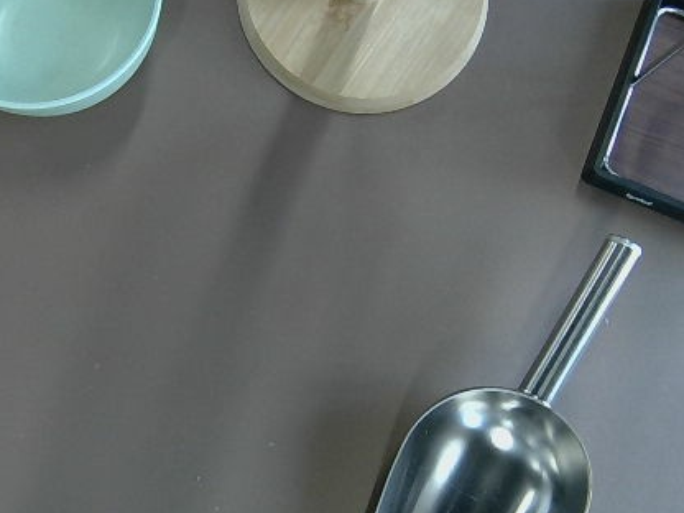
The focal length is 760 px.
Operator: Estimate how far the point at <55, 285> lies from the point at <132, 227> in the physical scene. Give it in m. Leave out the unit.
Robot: 0.054
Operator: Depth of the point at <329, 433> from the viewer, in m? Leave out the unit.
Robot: 0.418
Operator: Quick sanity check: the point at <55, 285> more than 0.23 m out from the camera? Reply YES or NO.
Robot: YES
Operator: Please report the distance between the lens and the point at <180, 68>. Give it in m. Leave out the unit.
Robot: 0.446
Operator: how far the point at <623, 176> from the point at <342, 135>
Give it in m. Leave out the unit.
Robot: 0.164
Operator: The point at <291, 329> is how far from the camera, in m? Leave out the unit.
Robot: 0.426
